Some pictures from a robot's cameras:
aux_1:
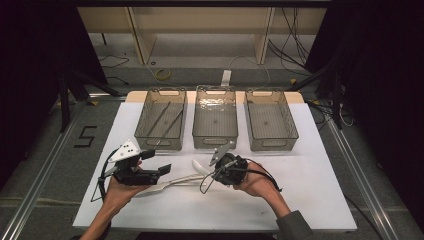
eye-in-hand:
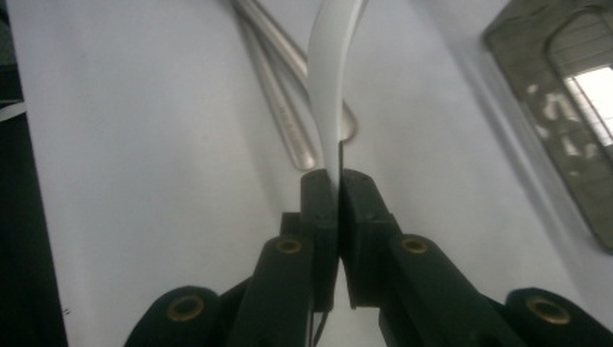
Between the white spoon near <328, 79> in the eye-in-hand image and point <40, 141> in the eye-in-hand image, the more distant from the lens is point <40, 141> in the eye-in-hand image.
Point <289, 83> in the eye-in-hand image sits 18.6 cm from the camera.
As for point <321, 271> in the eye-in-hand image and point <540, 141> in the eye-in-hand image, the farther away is point <540, 141> in the eye-in-hand image.
